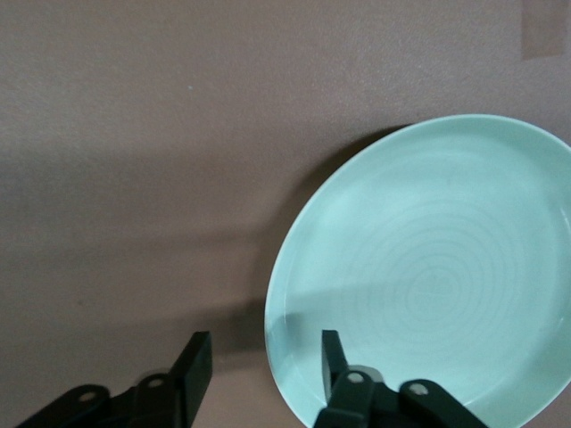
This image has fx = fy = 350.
### how far away is the point at (219, 325) from the camera in this shot
Measure in inches. Return JSON.
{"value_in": 6.8}

### Q: distance between the point at (219, 325) and the green plate seen at (428, 275), in inches? Return JSON.
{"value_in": 4.4}

### Guess how far the green plate seen at (428, 275) is from the lens. Measure in inches. Return JSON.
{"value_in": 7.2}

### Need to know if the point at (430, 142) is further from the camera than the point at (515, 272). Return JSON.
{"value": false}

### For this photo, is the point at (83, 94) or the point at (415, 179) closer to the camera? Return JSON.
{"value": "point at (83, 94)"}

